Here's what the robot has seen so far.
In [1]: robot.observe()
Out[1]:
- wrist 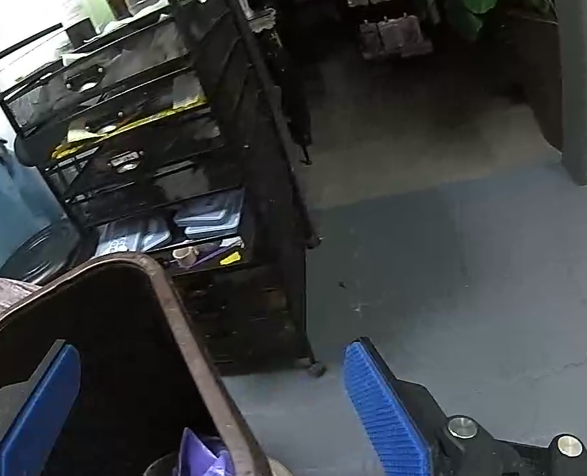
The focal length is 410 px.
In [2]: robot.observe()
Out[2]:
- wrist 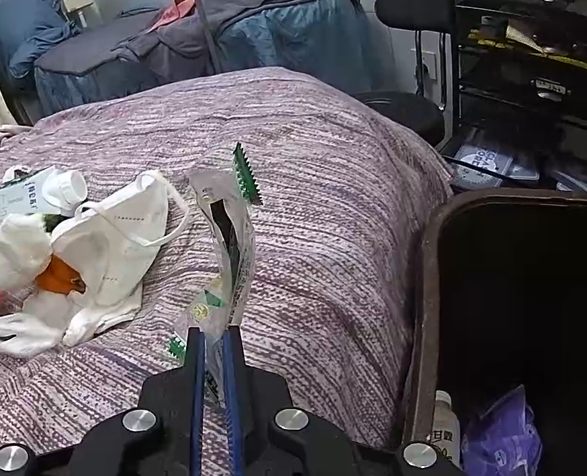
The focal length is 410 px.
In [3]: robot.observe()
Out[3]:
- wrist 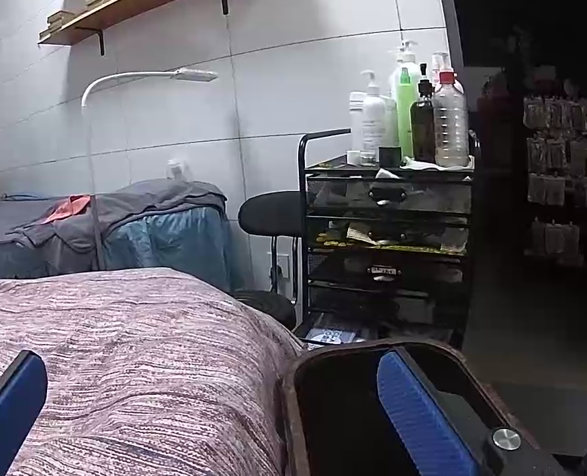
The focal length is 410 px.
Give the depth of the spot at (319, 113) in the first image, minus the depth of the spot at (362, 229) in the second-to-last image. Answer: 194.1 centimetres
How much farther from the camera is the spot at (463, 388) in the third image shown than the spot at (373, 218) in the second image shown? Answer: 15.5 centimetres
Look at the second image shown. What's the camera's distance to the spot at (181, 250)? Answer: 25.2 centimetres
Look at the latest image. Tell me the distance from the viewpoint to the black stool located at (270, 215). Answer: 119.0 centimetres
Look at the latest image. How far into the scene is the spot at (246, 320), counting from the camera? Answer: 45.4 centimetres
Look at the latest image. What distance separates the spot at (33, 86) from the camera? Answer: 188.5 centimetres
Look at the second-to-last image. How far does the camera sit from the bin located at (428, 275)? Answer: 25.9 centimetres
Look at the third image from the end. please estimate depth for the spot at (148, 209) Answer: 67.8 centimetres
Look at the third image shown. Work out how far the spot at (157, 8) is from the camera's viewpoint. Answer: 140.1 centimetres
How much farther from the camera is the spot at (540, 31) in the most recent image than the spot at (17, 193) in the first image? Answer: 118.5 centimetres
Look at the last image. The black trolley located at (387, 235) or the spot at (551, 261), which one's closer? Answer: The black trolley located at (387, 235)
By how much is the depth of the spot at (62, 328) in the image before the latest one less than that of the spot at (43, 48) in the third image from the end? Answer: 67.8 centimetres
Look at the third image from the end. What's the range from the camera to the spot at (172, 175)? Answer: 63.7 centimetres
